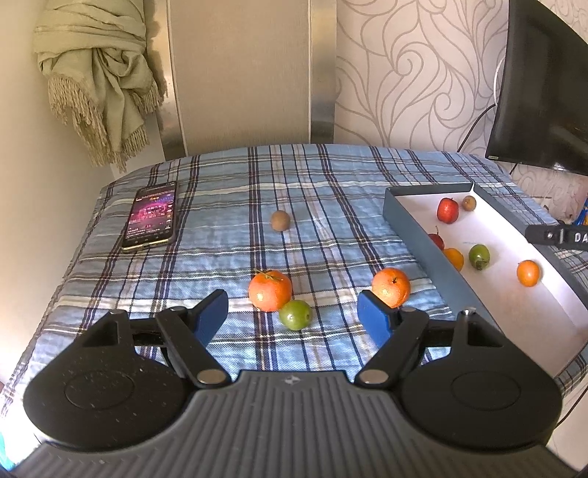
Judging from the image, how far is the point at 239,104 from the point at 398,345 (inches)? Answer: 22.2 inches
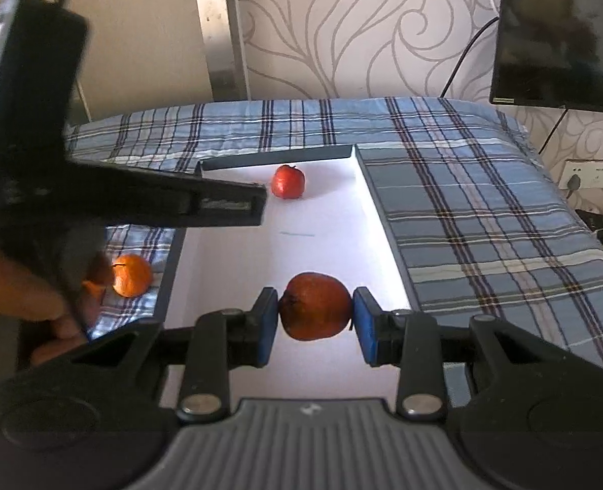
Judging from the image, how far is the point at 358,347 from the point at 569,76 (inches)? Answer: 25.5 inches
